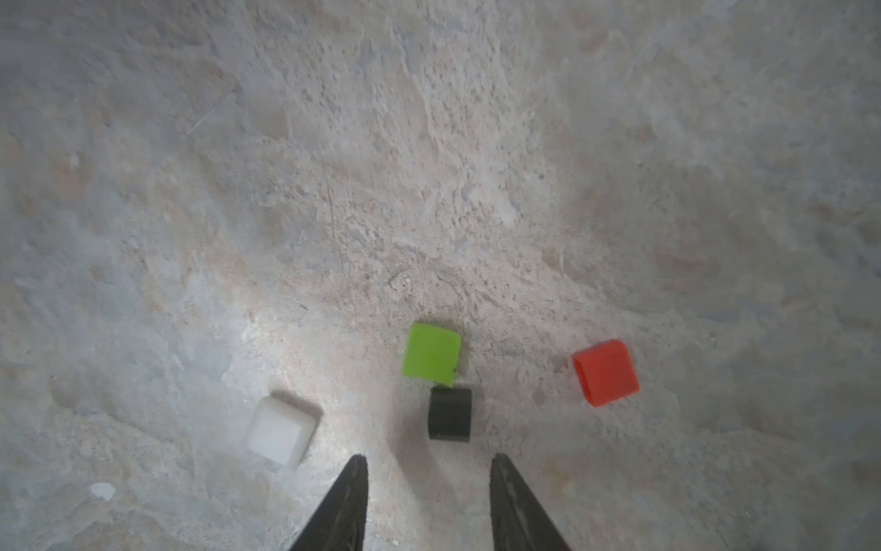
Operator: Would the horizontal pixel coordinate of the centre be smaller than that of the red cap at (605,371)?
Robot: yes
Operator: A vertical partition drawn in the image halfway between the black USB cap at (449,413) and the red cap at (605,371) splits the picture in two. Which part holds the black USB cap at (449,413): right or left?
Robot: left
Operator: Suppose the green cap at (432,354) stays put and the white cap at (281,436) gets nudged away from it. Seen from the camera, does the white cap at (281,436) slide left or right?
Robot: left
